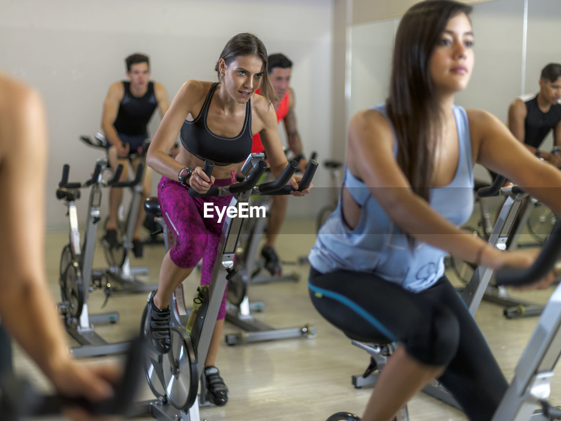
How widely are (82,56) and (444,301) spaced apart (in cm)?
528

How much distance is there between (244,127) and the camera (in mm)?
2536

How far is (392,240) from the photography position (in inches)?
55.4

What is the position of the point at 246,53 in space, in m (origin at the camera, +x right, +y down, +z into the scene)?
(-0.12, -0.58, 2.33)

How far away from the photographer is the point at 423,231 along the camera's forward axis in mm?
1270

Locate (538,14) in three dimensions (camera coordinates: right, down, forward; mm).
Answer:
(1965, -1493, 4835)

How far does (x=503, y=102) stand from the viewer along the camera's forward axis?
17.1 ft

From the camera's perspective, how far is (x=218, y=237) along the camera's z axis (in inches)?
99.7

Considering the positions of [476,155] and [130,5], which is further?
[130,5]

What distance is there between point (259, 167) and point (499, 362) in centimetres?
186

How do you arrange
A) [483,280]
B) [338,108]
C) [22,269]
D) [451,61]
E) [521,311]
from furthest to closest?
[338,108] > [521,311] > [483,280] > [451,61] > [22,269]

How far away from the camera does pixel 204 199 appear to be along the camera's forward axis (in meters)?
2.51

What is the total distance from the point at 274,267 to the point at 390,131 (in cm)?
344

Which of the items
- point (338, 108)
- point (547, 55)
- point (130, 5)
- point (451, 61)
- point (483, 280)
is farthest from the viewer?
point (338, 108)

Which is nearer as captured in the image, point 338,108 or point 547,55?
point 547,55

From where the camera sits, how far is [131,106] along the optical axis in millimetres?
4653

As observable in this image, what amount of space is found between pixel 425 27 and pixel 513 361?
230cm

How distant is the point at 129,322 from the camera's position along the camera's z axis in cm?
385

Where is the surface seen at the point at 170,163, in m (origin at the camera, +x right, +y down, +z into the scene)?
(-0.39, -0.17, 2.28)

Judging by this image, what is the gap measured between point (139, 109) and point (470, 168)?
3.58 m

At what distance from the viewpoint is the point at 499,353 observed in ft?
10.8

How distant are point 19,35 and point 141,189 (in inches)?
94.7

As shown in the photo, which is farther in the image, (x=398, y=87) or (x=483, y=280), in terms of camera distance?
(x=483, y=280)
